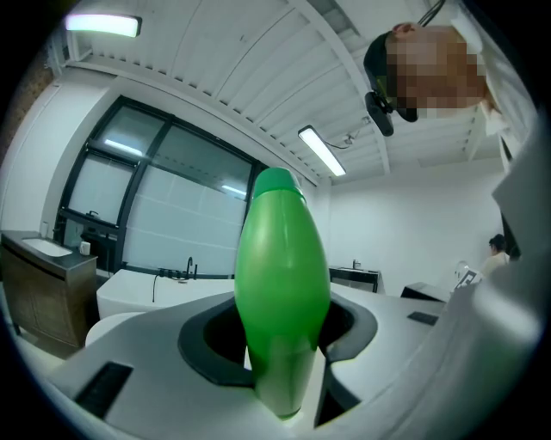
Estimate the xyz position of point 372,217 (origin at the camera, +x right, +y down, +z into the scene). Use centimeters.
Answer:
(175.2, 1.9, 200.9)

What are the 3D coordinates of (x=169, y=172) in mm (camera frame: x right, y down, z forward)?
(-1286, -545, 1281)

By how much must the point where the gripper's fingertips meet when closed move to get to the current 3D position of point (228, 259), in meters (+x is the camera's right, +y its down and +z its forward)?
(-0.660, 0.548, 1.623)

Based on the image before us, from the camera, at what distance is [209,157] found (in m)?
1.668

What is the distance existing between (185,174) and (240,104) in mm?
1175

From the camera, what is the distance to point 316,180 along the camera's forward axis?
2.790 metres

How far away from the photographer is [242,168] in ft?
6.738

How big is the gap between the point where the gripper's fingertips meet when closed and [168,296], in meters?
1.356

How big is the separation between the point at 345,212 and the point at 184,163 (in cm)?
283.3

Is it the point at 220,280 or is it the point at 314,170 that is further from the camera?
the point at 314,170

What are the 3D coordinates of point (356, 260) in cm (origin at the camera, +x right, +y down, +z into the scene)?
(148.0, 79.6, 204.6)

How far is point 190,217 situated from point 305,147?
6.755ft

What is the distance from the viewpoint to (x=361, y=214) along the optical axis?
216.9 centimetres

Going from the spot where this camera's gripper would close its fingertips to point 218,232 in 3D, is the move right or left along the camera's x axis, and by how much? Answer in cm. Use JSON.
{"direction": "left", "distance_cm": 77.1}

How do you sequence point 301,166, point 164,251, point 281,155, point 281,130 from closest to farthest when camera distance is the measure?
point 164,251, point 281,130, point 281,155, point 301,166

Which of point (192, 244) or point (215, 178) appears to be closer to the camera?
point (192, 244)

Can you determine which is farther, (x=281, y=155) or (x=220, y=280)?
(x=281, y=155)

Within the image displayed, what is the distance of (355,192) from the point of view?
2339mm

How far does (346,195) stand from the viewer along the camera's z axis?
8.077 ft

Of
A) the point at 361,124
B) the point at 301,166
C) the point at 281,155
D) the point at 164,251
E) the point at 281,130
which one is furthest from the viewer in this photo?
the point at 301,166

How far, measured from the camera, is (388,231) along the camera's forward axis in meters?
1.758

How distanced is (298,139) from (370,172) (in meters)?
1.558

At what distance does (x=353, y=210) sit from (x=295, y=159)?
1488 millimetres

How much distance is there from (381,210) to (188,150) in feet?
10.447

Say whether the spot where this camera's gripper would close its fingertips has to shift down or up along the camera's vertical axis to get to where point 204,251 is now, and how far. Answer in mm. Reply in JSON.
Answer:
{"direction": "down", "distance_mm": 389}

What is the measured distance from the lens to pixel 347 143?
139.7cm

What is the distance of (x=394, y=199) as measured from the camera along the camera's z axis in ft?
5.779
